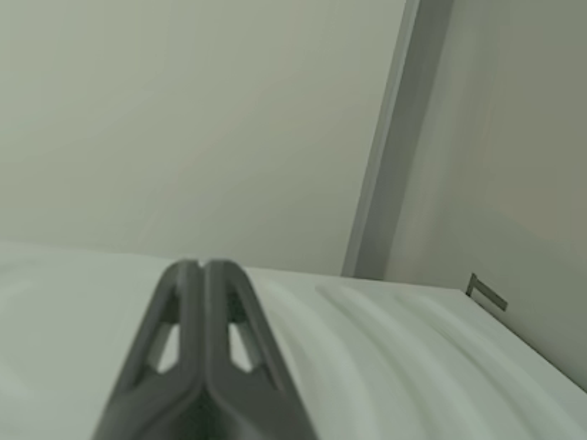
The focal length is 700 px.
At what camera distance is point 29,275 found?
0.631 meters

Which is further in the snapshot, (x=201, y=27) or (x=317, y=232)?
(x=317, y=232)

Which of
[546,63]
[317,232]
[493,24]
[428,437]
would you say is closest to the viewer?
[428,437]

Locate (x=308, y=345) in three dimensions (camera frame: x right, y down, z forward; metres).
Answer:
(0.011, 0.109, 0.634)

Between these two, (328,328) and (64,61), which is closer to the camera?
(328,328)

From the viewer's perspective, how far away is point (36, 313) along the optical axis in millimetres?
564

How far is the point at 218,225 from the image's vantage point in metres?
0.979

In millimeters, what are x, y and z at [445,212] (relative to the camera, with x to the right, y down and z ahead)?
(190, -11, 954)

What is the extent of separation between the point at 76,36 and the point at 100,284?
0.358m

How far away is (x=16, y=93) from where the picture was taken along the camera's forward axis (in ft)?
2.756

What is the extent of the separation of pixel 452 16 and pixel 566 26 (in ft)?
0.828

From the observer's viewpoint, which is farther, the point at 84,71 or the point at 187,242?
the point at 187,242

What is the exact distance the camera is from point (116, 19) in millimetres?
851

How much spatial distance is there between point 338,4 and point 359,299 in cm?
39.8

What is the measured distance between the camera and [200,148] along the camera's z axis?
0.935 m

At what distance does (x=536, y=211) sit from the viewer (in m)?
0.781

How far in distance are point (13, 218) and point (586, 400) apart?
67.6cm

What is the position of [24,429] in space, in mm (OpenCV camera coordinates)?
(-167, 131, 421)

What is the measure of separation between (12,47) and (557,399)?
69.5cm

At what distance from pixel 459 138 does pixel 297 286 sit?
32.4 centimetres

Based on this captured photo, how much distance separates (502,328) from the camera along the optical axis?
77.4 cm

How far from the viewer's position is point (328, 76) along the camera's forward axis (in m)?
0.960

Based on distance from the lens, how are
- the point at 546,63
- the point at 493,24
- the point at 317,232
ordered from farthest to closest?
the point at 317,232
the point at 493,24
the point at 546,63
